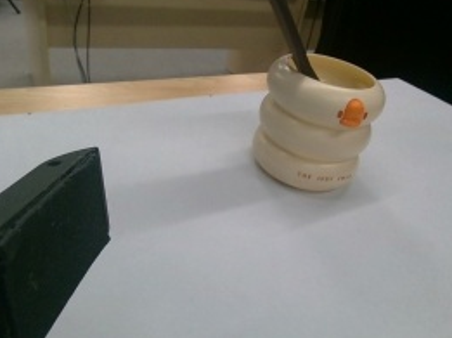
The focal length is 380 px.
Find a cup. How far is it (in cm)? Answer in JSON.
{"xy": [319, 115], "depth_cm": 29.2}
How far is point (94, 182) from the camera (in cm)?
8.6
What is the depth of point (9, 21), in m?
2.541
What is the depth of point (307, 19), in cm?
192.1
